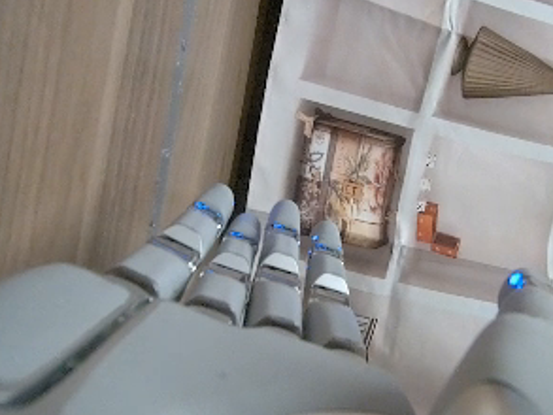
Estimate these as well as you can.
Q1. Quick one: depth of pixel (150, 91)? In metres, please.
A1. 0.246

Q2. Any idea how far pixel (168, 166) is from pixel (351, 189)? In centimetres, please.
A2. 24.8

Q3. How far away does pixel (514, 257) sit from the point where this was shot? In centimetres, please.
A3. 46.9

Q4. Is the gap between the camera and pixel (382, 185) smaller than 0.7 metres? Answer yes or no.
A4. yes

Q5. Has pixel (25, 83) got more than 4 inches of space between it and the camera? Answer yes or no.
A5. yes

